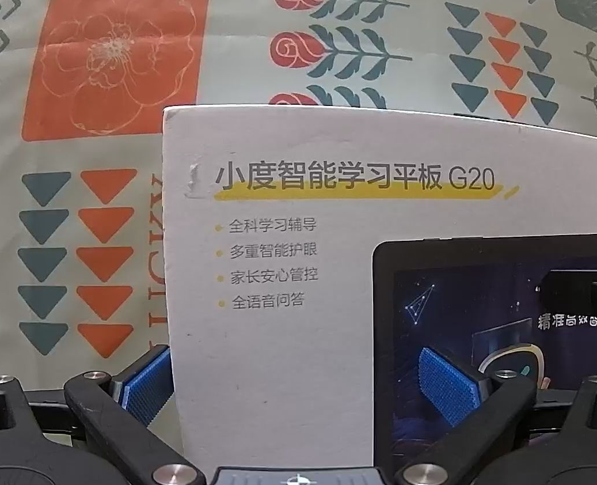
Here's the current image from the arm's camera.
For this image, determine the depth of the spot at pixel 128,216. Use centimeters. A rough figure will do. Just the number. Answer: 20
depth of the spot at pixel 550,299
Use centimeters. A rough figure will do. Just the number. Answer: 15
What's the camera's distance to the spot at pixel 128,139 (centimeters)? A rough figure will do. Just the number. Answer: 20
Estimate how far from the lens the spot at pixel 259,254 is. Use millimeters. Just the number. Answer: 134
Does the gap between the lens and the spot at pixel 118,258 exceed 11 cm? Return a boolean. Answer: true
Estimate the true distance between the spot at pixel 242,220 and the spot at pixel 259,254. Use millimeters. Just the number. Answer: 12
